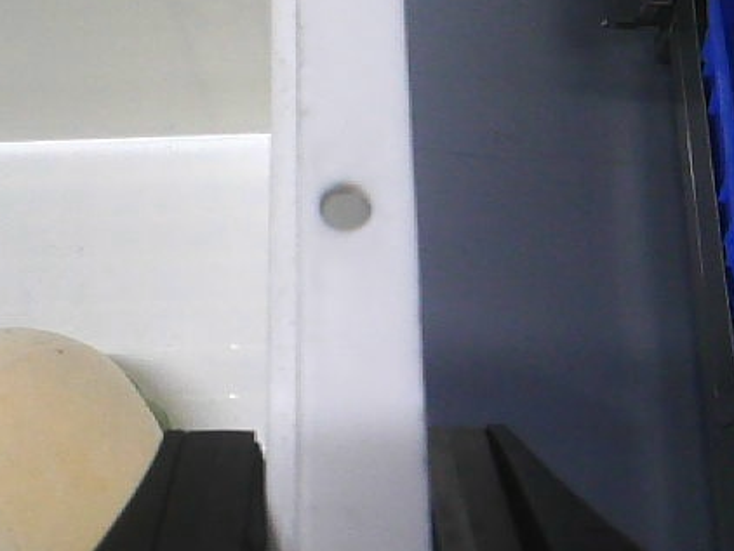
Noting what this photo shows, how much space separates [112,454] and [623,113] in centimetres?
121.9

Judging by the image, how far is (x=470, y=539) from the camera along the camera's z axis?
8.9 centimetres

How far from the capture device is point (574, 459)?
114.5 cm

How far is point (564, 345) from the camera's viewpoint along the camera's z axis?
1201 millimetres

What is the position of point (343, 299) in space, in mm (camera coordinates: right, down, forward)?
(-3, 3, 99)

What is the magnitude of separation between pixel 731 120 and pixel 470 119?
388mm

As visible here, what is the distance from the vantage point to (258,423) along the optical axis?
34.3 cm

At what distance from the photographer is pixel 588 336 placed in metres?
1.206

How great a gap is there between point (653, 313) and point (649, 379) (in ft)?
0.325

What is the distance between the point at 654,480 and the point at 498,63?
0.667 metres

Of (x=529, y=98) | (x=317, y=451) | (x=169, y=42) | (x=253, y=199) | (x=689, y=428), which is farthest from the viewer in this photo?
(x=529, y=98)

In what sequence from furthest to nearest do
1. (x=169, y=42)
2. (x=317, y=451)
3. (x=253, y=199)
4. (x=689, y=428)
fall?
(x=689, y=428) > (x=253, y=199) > (x=169, y=42) > (x=317, y=451)

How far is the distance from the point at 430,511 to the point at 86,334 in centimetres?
24.6

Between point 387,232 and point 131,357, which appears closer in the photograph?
point 387,232

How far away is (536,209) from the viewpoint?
1.277 meters

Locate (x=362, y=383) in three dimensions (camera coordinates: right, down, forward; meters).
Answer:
(-0.001, 0.012, 0.097)

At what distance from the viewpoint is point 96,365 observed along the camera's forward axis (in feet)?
0.795

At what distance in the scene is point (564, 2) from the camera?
1.397 m

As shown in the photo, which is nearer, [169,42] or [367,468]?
[367,468]

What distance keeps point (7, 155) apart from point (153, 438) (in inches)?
7.07

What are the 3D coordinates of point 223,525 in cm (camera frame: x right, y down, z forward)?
(-1.5, 2.6, 8.8)

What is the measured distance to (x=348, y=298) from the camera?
99 millimetres

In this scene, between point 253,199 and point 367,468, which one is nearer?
point 367,468
